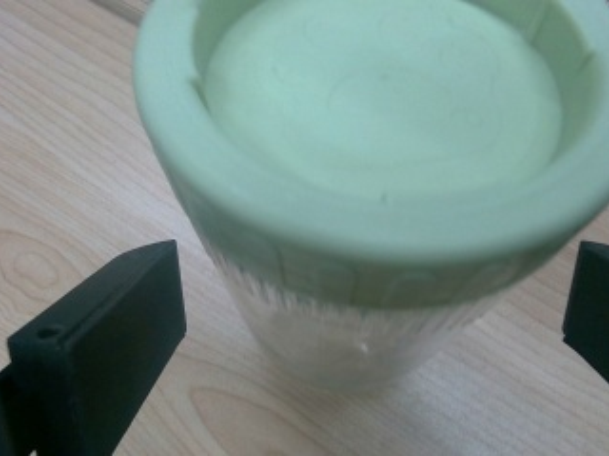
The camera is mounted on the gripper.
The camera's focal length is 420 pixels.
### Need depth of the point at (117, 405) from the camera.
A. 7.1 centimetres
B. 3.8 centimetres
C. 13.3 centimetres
A

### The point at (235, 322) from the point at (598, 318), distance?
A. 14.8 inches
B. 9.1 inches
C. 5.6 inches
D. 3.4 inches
C

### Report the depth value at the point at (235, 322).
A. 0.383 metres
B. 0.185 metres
B

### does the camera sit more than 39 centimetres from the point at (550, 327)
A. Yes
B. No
B

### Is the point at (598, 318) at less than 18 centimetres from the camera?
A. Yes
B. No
A

